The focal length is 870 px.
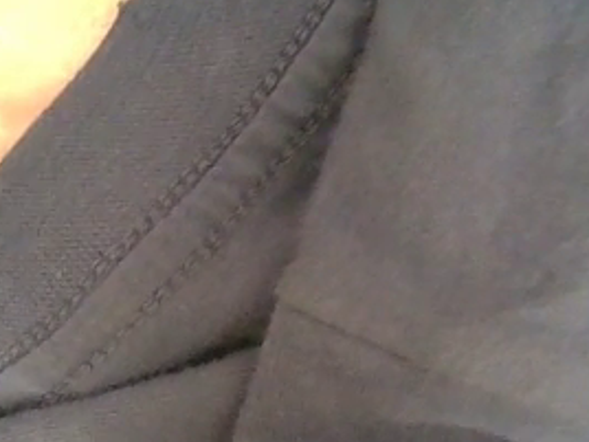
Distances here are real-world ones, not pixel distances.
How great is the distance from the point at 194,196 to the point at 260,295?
0.050 ft

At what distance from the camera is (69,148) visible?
3.94 inches

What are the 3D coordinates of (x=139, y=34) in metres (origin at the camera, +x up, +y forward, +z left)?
(0.021, 0.099, 0.018)

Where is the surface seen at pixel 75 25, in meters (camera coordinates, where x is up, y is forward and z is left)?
(0.022, 0.099, 0.025)

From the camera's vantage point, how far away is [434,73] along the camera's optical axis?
0.099 metres

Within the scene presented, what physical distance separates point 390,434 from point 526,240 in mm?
29

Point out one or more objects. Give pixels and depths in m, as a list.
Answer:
- collar (176,179): 0.100 m

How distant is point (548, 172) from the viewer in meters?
0.101

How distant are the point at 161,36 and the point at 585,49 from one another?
1.89 inches

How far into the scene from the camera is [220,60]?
0.099 metres

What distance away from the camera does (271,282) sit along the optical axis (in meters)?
0.106

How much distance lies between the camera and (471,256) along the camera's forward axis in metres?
0.102

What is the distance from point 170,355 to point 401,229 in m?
0.032

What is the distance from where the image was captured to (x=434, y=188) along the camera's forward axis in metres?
0.101

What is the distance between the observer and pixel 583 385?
10.5 cm
